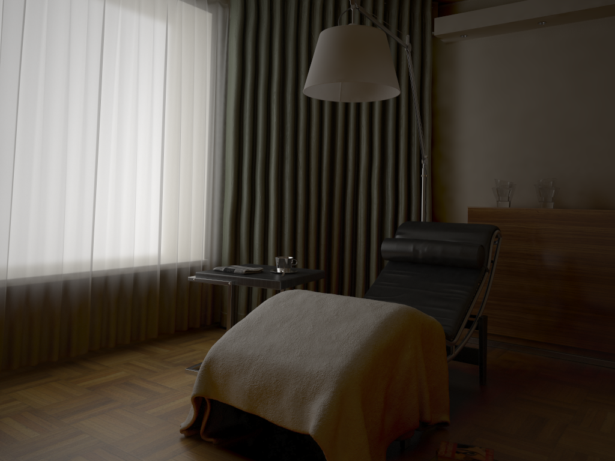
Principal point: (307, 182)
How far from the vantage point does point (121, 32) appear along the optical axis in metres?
3.11

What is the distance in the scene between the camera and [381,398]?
5.87 ft

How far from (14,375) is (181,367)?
809 mm

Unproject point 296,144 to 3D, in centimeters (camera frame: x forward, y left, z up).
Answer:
(383, 8, 28)

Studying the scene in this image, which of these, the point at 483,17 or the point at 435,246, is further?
the point at 483,17

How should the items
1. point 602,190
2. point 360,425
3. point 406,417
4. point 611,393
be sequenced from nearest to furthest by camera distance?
point 360,425
point 406,417
point 611,393
point 602,190

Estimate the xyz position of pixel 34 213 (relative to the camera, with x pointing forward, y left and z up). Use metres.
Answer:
(2.71, 1.40, -0.16)

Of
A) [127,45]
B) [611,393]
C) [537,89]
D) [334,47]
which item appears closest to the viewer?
[334,47]

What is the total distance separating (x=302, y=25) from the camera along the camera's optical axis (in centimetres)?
382

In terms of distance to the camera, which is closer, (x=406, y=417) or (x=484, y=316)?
(x=406, y=417)

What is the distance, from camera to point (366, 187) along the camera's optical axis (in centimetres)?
390

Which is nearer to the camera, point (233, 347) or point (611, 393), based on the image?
point (233, 347)

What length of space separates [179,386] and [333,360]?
1.14 m

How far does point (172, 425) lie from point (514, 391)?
5.33 feet

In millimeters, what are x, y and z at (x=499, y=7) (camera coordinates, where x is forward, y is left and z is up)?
(3676, -1330, 1215)

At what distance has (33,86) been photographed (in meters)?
2.69

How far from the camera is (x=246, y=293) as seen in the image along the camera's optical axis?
3695mm

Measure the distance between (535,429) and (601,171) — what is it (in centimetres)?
197

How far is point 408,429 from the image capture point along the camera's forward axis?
1909 mm

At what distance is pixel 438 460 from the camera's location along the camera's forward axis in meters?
1.74

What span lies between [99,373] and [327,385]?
158 cm

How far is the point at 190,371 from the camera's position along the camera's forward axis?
2.73 meters

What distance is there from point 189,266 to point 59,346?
3.02 feet
